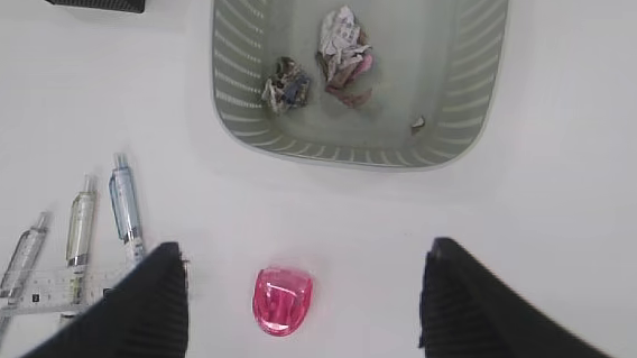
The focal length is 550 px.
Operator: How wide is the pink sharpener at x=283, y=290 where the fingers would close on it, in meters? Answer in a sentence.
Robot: To grasp the pink sharpener at x=283, y=290, the gripper must open about 0.037 meters.
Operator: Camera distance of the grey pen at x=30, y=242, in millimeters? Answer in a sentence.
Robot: Relative to the camera, the grey pen at x=30, y=242 sits at a depth of 387 millimeters.
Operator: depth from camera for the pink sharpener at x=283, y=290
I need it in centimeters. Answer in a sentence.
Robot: The pink sharpener at x=283, y=290 is at a depth of 35.9 centimeters.
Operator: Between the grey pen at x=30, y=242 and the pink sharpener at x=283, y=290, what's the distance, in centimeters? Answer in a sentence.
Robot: As the crow flies, the grey pen at x=30, y=242 to the pink sharpener at x=283, y=290 is 18.1 centimeters.
